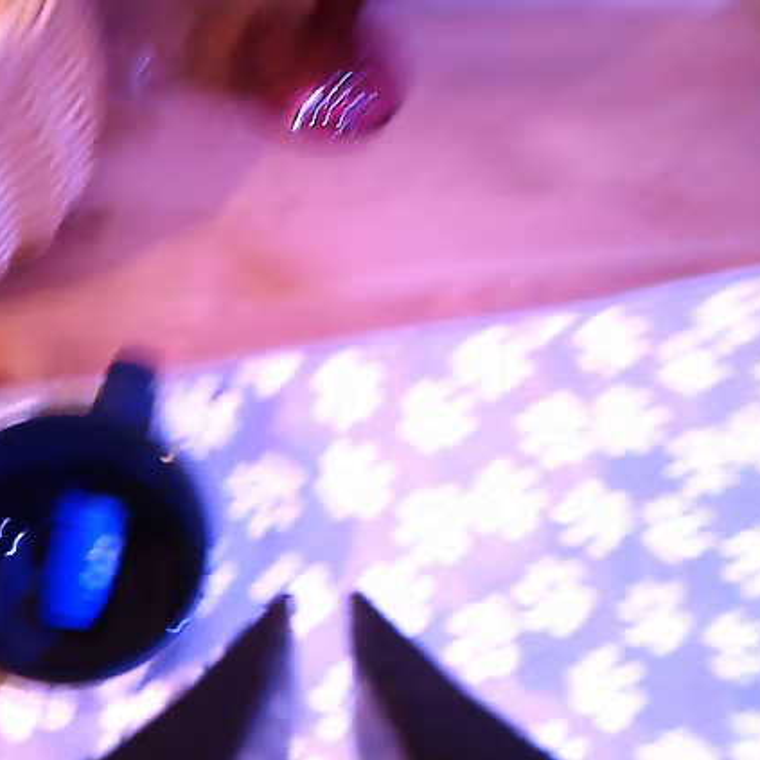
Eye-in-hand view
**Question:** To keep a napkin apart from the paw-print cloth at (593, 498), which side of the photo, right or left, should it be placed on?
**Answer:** left

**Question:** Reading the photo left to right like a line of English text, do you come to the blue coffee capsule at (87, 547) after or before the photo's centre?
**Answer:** before

